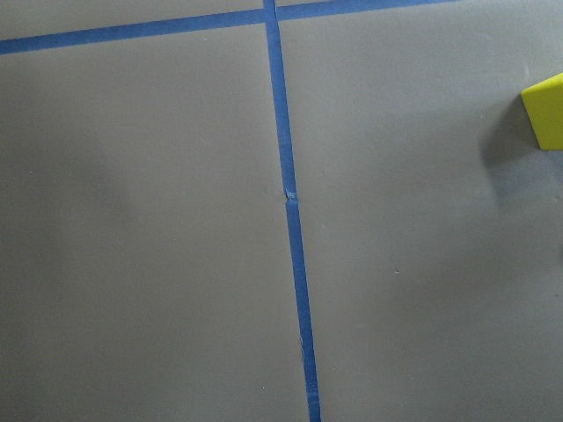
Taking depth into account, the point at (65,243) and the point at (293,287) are 0.183 m apart.
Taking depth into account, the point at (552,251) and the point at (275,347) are 0.235 m apart.
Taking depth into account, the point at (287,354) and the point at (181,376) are 0.089 m apart.
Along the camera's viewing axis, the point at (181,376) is 0.336 m out.
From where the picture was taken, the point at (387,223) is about 0.321 m away.
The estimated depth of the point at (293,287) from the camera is 0.327 m.
